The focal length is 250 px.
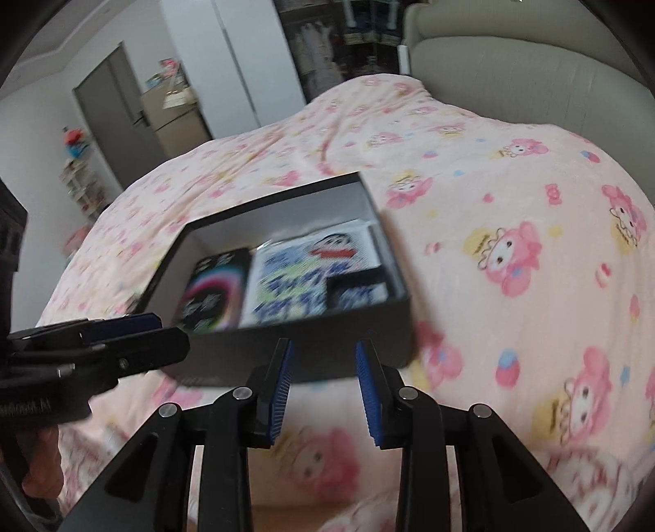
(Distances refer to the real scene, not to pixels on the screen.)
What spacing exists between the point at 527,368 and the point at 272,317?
0.862 ft

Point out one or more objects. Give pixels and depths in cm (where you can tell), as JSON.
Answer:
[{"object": "grey door", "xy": [114, 119]}, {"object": "low cabinet", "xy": [172, 114], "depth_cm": 141.8}, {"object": "pink blanket", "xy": [511, 204], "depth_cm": 22.8}]

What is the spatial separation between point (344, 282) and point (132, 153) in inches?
116.04

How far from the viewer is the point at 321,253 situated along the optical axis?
326mm

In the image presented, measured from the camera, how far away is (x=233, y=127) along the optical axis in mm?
1591

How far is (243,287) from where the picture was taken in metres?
0.322

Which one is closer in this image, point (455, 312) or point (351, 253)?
point (455, 312)

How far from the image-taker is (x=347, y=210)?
1.210ft

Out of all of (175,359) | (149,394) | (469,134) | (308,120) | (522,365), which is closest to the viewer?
(175,359)

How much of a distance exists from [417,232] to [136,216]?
98.5 cm

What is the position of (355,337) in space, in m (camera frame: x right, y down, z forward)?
(0.023, 0.044, 0.190)

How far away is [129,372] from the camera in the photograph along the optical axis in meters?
0.084

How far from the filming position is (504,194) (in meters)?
0.241

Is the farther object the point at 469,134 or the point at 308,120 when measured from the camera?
the point at 308,120

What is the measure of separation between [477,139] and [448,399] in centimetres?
43.8

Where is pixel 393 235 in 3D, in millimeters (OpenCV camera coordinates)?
(94, -61, 338)

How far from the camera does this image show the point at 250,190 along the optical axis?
1.919 feet

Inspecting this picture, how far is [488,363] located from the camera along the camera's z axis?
182 mm
